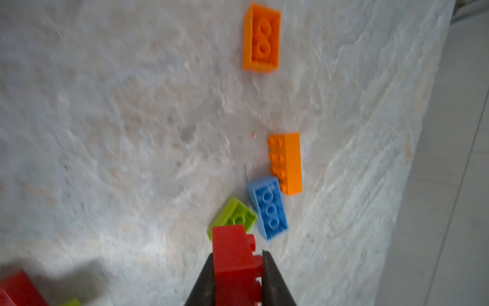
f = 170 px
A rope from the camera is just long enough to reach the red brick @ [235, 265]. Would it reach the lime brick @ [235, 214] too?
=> no
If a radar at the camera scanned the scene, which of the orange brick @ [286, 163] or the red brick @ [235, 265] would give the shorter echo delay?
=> the red brick
